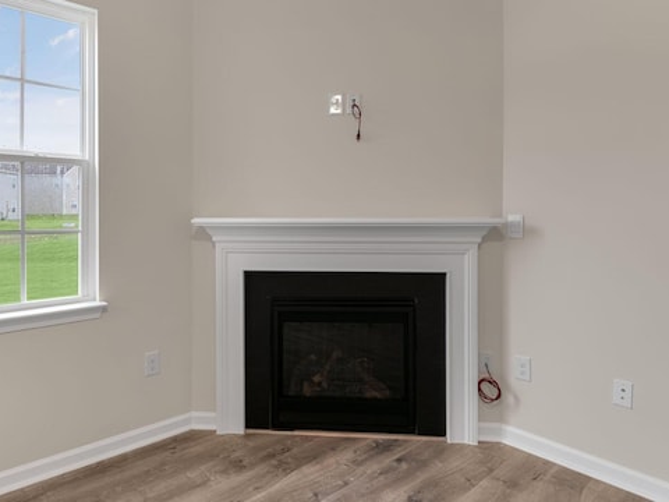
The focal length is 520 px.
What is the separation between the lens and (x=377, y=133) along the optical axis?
2.76 metres

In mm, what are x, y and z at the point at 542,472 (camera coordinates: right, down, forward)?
(958, 1022, 2462)

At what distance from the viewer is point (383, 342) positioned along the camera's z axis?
284cm

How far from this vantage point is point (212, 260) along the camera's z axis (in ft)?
9.22

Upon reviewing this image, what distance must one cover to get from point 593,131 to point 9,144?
2.63m

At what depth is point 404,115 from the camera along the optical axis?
2.75m

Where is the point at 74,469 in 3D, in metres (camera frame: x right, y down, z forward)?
(-1.21, 1.02, 2.33)

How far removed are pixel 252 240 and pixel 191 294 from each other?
475 mm

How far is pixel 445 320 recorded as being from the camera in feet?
9.06

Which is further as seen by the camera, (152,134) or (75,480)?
(152,134)

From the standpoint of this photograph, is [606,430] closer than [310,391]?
Yes

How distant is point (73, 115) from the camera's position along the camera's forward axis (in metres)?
2.42

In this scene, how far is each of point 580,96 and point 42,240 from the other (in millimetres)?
2588

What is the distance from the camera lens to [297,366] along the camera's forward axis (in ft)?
9.41

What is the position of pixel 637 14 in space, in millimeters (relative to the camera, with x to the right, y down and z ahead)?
(1283, -1004, 2291)

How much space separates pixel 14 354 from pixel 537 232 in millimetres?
2497

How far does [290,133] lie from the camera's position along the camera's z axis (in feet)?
9.11

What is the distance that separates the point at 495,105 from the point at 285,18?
120 cm

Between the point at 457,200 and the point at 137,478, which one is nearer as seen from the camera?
the point at 137,478

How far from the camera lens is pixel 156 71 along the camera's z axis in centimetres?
263

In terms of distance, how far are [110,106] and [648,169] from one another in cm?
245
